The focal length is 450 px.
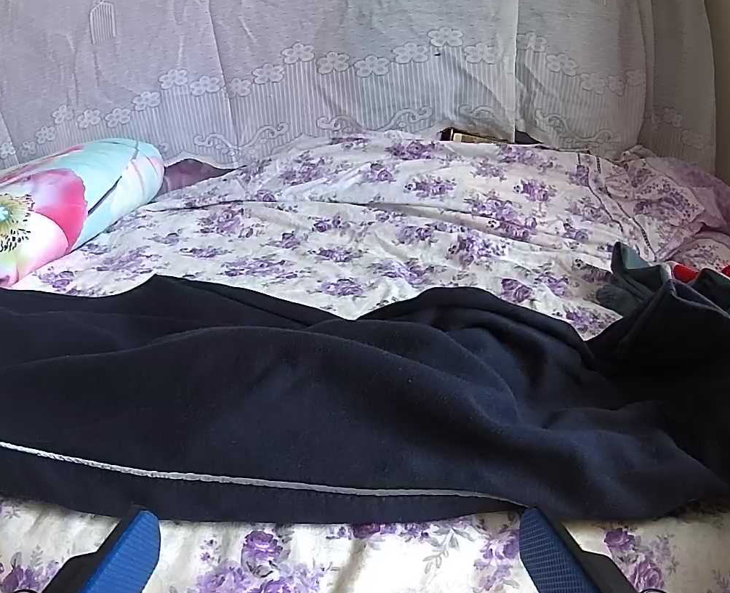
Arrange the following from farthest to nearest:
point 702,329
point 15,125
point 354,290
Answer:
1. point 15,125
2. point 354,290
3. point 702,329

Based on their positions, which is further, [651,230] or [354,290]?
[651,230]

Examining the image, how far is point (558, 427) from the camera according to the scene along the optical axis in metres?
0.21

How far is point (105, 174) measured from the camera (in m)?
0.55

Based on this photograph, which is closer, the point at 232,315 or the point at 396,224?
the point at 232,315

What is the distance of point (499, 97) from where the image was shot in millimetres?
627

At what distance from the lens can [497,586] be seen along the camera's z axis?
142 mm

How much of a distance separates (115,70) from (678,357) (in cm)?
87.2

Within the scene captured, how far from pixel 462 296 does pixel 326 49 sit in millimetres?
554

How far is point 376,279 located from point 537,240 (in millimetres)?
242

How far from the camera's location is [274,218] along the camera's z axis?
582 millimetres

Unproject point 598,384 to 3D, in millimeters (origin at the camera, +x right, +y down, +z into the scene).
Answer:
(148, 49, 252)

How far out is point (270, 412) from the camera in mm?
181

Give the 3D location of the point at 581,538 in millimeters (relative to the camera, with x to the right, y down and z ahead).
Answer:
(100, 103, 162)

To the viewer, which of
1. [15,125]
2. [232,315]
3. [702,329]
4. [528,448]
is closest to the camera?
[528,448]

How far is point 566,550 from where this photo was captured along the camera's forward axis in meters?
0.08

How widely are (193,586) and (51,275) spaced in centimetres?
42.9

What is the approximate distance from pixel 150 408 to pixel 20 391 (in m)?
0.11

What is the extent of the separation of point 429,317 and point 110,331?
0.22 metres

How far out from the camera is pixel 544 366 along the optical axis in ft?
0.81

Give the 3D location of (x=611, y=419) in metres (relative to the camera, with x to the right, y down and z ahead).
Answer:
(0.140, 0.063, 0.218)

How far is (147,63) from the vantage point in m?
0.64

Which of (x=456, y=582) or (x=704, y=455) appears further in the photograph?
(x=704, y=455)
